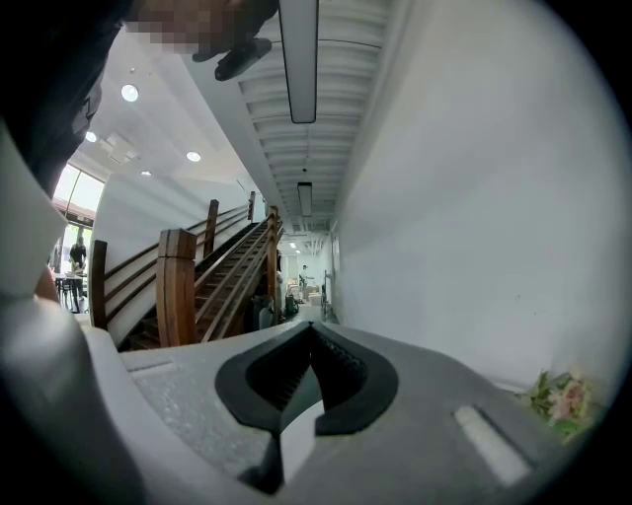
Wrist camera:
(1) As seen in the photo, which lies farther from the camera: the spot at [415, 218] or the spot at [381, 198]?
Solution: spot at [381, 198]
(2) Distance of the spot at [289, 163] from the lens? (Unit: m) Just the number.
Solution: 1.896
(3) How far does the camera sit from the spot at [400, 215]? (Unit: m) Just the number.
Solution: 0.776
